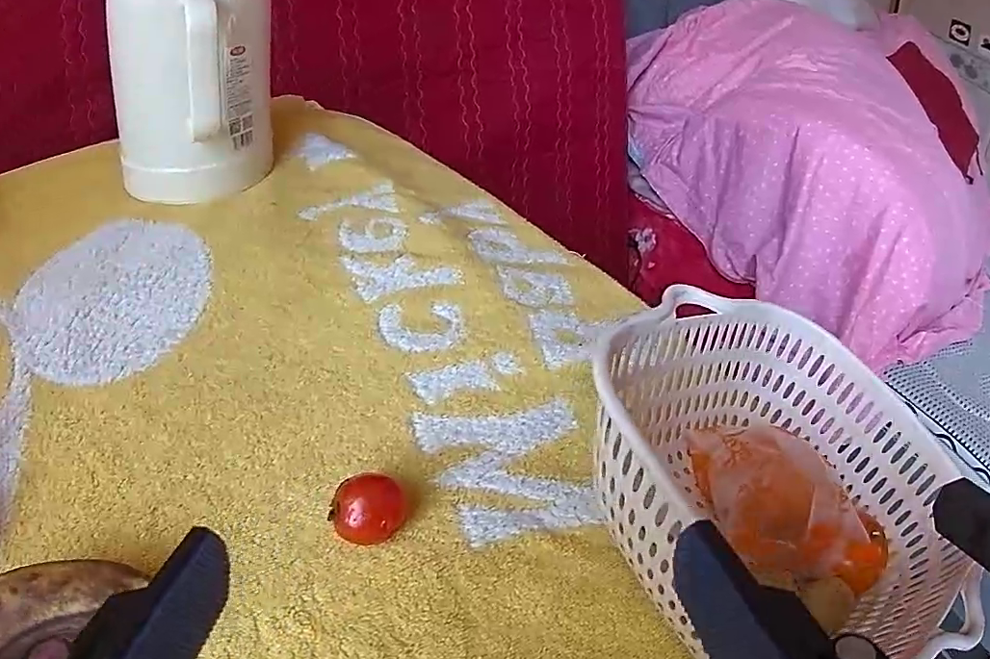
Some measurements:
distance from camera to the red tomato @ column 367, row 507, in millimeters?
About 206 mm from the camera.

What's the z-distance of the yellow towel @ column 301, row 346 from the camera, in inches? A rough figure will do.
Estimated at 12 in.

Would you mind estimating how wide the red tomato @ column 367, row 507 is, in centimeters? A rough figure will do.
The red tomato @ column 367, row 507: about 3 cm.

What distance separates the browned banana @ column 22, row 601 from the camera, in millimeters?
Roughly 150 mm.

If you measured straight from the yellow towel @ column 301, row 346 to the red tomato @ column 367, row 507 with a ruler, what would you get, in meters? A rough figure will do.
Estimated: 0.11 m.

